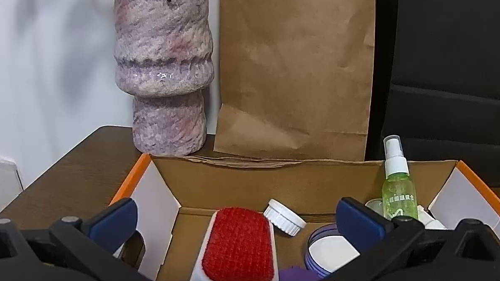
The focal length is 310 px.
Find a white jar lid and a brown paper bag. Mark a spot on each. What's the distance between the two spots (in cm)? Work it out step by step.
White jar lid: at (277, 213), depth ≈ 27.1 cm
Brown paper bag: at (296, 22), depth ≈ 36.8 cm
Gap in the image plane ≈ 20.9 cm
Depth gap = 36.8 - 27.1 = 9.7 cm
Total distance = sqrt(gap in the image plane^2 + depth gap^2) = sqrt(20.9^2 + 9.7^2) = 23.0 cm
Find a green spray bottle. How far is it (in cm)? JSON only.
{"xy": [400, 201], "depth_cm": 23.6}
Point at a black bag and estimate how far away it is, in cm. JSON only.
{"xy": [463, 9], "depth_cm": 27.8}
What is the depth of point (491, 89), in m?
0.30
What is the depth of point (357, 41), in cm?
35.7
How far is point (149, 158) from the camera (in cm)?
28.3
